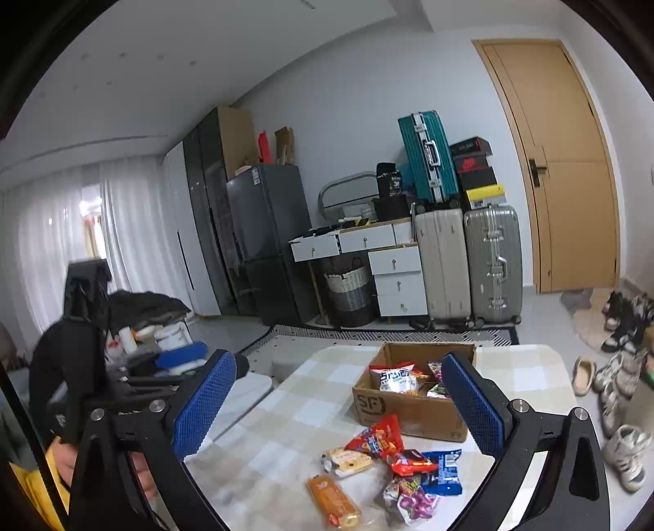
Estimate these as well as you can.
From where the picture was taken, the point at (288, 355) is about 2.0 m away.
As the crow flies, the point at (428, 245) to the point at (288, 355) is 1.4 m.
The distance of the point at (350, 288) from the point at (541, 187) is about 2.1 m.
Between the point at (444, 371) and the point at (165, 186), the distance is 4.4 m.
